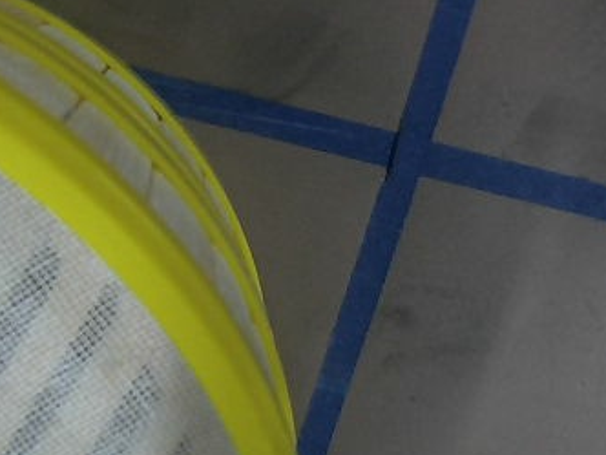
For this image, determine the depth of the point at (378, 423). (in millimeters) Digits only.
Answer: 261
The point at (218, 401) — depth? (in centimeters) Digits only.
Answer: 11.6
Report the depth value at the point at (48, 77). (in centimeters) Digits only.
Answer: 12.5
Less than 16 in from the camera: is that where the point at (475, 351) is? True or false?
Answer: True
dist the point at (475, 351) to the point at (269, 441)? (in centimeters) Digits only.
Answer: 15.0
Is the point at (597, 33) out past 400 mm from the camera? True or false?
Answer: False
